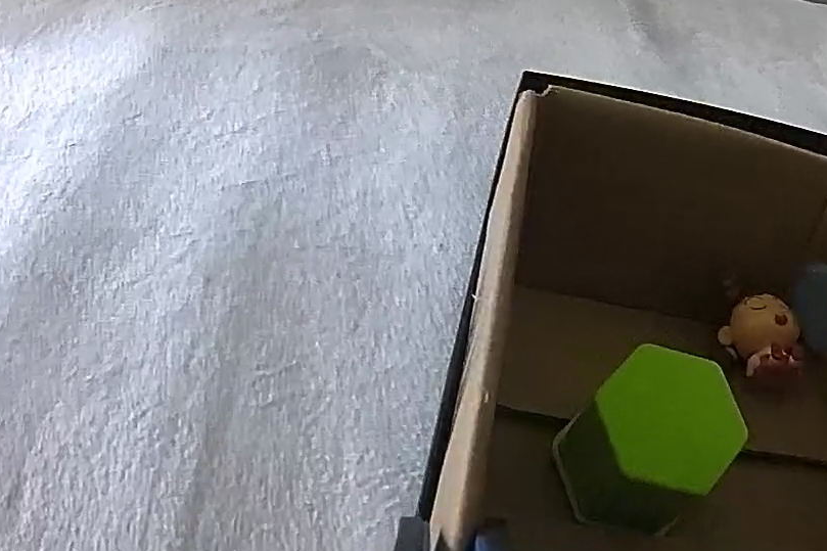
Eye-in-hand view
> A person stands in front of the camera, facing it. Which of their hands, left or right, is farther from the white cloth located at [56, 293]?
left
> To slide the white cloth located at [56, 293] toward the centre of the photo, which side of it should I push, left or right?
left
